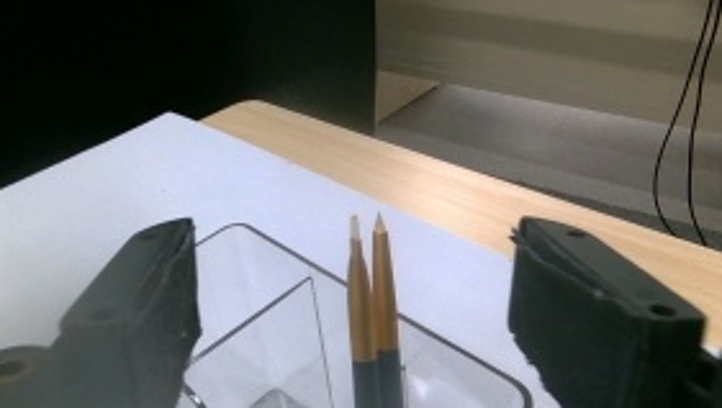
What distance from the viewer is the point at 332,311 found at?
19.5 centimetres

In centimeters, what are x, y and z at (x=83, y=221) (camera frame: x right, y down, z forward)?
(-21.3, 1.4, 41.0)

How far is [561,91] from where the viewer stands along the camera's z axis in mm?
1443

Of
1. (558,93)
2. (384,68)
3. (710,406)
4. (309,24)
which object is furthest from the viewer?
(384,68)

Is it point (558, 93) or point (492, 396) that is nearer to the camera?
point (492, 396)

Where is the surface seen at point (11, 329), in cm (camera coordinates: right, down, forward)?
(-21.2, 7.6, 31.7)

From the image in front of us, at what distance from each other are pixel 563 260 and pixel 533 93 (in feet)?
4.910

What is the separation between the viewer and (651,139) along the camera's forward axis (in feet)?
5.687

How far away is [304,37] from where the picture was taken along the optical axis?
1.161 metres

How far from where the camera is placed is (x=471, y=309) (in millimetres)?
307

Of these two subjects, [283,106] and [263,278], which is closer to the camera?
[263,278]

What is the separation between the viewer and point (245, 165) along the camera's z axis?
460 mm

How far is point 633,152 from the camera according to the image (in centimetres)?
168.6

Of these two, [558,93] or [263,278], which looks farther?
[558,93]

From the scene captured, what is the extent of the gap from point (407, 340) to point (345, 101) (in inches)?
47.33

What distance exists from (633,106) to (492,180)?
106.3 cm

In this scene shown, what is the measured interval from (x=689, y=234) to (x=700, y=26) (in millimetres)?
476

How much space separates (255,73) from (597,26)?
2.585 ft

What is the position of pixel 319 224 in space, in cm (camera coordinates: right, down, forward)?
(-2.9, 1.4, 38.3)

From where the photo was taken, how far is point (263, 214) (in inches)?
15.69

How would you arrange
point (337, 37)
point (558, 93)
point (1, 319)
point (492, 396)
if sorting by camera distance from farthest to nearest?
1. point (558, 93)
2. point (337, 37)
3. point (1, 319)
4. point (492, 396)

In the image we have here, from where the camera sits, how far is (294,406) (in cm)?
21.9

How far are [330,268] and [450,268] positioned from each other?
0.073 metres
